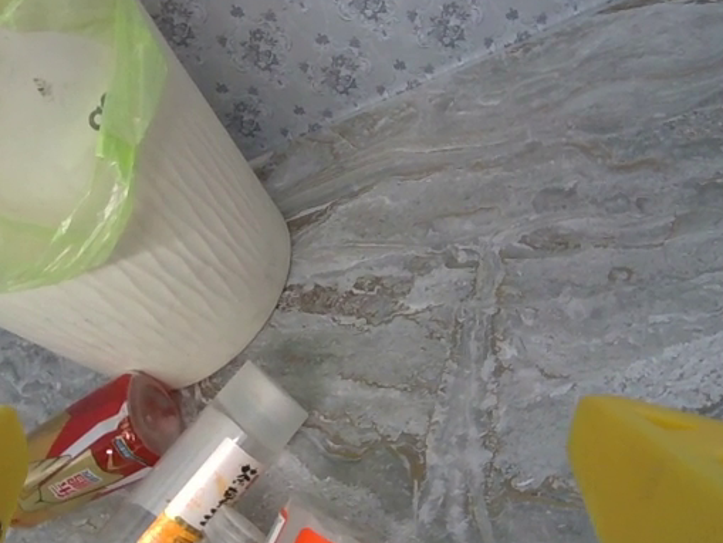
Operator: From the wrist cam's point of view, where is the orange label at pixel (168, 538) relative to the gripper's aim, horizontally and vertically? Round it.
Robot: 3 inches to the left, 10 inches down.
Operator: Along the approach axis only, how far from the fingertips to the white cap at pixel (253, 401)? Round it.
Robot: 8 inches.
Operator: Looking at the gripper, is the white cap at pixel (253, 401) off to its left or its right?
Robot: Left.
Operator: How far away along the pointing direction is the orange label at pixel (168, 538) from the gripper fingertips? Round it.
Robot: 6 inches.
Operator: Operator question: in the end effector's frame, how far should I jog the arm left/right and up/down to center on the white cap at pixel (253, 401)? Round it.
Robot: 1 inch to the left, 8 inches down.
